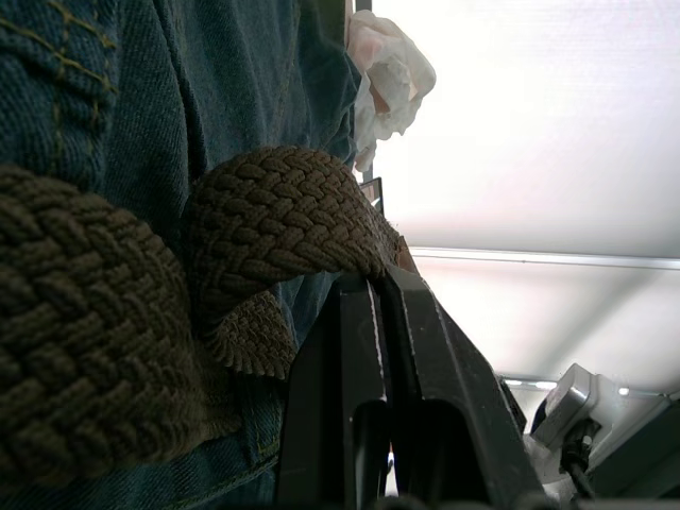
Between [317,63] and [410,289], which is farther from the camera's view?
[317,63]

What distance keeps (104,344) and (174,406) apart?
0.01 metres

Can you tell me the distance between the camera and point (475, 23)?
798mm

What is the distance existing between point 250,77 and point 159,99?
7.2cm

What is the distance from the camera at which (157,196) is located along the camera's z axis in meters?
0.11

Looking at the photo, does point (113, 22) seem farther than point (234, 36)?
No

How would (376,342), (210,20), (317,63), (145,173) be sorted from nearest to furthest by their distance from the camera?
1. (376,342)
2. (145,173)
3. (210,20)
4. (317,63)

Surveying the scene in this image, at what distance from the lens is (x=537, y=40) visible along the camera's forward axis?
82.1 centimetres

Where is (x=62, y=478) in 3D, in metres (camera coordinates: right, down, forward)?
(-0.038, 0.031, 0.057)

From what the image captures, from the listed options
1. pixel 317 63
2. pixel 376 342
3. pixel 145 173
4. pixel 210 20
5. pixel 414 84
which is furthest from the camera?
pixel 414 84

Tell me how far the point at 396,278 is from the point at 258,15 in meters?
0.16

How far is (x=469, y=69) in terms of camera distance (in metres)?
0.88

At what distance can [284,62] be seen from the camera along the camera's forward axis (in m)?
0.23

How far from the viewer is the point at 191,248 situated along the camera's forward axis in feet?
0.27

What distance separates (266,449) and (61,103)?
10.0 centimetres

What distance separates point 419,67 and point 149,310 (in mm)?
635

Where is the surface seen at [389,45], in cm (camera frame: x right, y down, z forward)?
(7.2, -28.6, 56.7)

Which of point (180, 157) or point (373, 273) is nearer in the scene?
point (373, 273)

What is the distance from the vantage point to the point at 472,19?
790mm

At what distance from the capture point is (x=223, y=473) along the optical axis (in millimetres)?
114

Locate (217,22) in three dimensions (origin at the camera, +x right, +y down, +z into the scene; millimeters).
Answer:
(-42, -81, 144)

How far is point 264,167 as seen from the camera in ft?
0.28

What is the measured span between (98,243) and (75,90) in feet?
0.10
